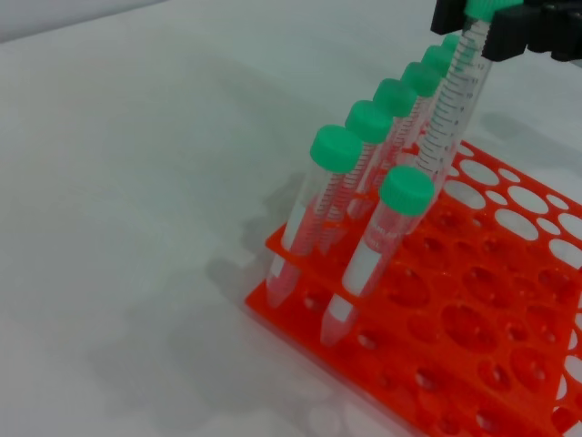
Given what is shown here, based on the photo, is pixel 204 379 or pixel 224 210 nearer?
pixel 204 379

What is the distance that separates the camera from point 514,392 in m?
0.238

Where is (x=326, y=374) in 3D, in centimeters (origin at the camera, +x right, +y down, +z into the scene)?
(2.1, 7.6, 27.7)

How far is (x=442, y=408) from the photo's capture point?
0.273 metres

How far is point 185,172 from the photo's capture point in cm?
35.8

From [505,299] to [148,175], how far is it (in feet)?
0.720

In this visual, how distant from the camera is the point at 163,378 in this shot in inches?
9.83

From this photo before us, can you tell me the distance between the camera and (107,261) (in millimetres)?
288

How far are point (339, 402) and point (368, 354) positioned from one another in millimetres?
30

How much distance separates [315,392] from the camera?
26.7cm

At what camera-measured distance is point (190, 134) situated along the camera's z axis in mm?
390

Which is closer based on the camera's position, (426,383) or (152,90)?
(426,383)

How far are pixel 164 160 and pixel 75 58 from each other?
0.126m

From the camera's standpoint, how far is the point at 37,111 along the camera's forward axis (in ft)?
1.181

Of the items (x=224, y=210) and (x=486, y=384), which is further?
(x=224, y=210)

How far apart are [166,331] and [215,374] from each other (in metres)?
0.032

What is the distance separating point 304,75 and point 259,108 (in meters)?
0.089

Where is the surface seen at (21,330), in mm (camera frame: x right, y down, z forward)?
(-116, 48, 247)

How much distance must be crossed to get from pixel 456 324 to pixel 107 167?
8.66 inches

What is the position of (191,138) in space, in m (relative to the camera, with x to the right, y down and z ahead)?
(-0.065, -0.058, 0.386)

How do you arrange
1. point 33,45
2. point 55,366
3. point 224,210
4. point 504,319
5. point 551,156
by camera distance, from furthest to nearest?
point 551,156
point 33,45
point 224,210
point 504,319
point 55,366

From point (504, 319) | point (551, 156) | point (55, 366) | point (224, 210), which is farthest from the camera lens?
point (551, 156)

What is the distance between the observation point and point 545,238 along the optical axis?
347 millimetres
